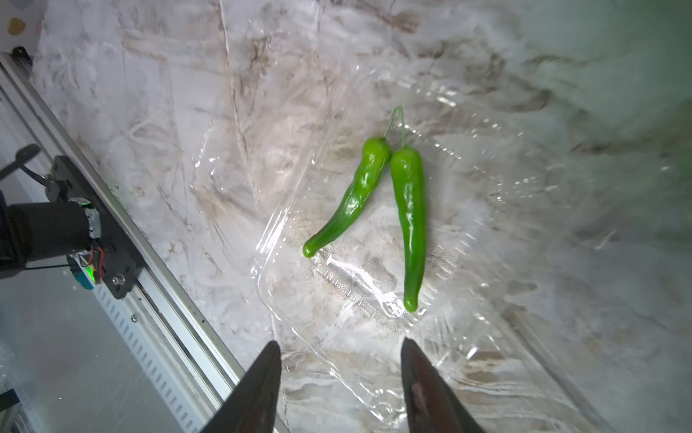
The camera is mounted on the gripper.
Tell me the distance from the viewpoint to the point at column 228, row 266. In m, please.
0.251 m
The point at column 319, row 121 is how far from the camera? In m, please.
0.203 m
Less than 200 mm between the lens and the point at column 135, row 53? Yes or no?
no
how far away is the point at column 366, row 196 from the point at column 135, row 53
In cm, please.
30.4 cm
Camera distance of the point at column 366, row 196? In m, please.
0.179 m
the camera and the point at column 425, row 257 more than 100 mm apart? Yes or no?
yes
